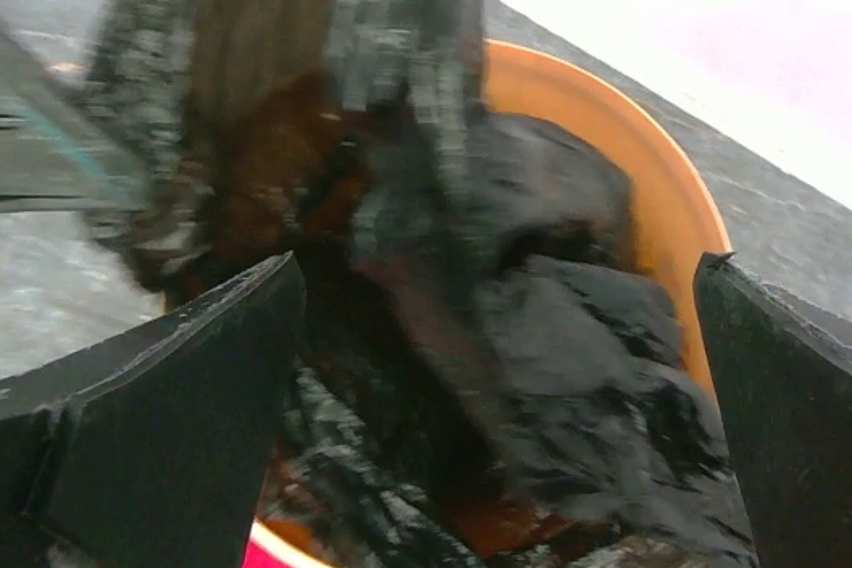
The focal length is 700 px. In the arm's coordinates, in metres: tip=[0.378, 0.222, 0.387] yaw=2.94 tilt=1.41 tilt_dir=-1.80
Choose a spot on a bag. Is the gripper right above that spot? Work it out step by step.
Bag: at (357, 12)
Spot straight below the gripper: (428, 486)
Gap right in the picture ~ -0.032 m
Gap up in the picture ~ 0.042 m
Picture right, in the arm's axes = (cos(yaw), sin(yaw)) = (cos(2.94), sin(2.94)) = (-0.980, 0.200)
Picture up, in the arm's axes = (-sin(yaw), cos(yaw)) = (-0.200, -0.980)
Move = gap right * picture right + gap up * picture up = -0.032 * (-0.980, 0.200) + 0.042 * (-0.200, -0.980) = (0.023, -0.048) m
New position = tip + move = (0.378, 0.222) + (0.023, -0.048) = (0.401, 0.174) m
Distance to move = sqrt(0.023**2 + (-0.048)**2) = 0.053 m
Lined up (within 0.02 m)? 0.053 >= 0.02, so no
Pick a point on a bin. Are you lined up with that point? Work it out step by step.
Bin: at (647, 173)
Spot straight below the gripper: (428, 486)
Gap right in the picture ~ 0.091 m
Gap up in the picture ~ 0.117 m
Picture right, in the arm's axes = (cos(yaw), sin(yaw)) = (cos(2.94), sin(2.94)) = (-0.980, 0.200)
Picture up, in the arm's axes = (-sin(yaw), cos(yaw)) = (-0.200, -0.980)
Move = gap right * picture right + gap up * picture up = 0.091 * (-0.980, 0.200) + 0.117 * (-0.200, -0.980) = (-0.113, -0.096) m
New position = tip + move = (0.378, 0.222) + (-0.113, -0.096) = (0.265, 0.126) m
Distance to move = sqrt((-0.113)**2 + (-0.096)**2) = 0.148 m
Lined up (within 0.02 m)? 0.148 >= 0.02, so no
